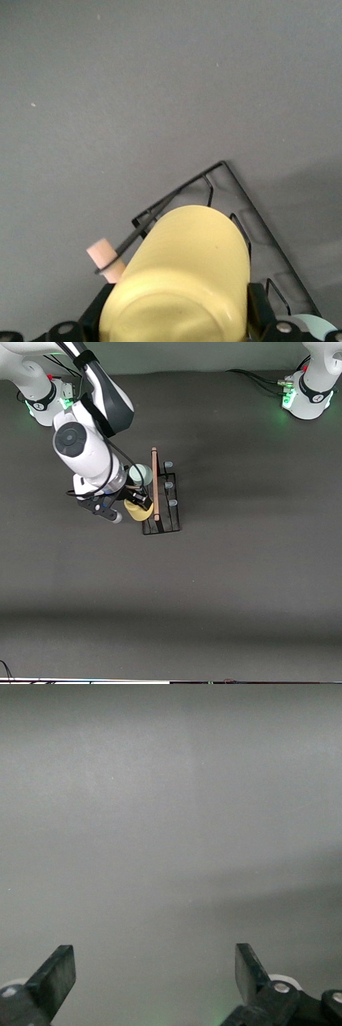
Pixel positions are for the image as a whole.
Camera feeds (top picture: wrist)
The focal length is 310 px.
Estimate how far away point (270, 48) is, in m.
0.300
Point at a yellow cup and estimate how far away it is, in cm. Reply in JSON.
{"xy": [176, 307], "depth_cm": 11.2}
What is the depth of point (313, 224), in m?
0.336
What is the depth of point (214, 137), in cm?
33.1
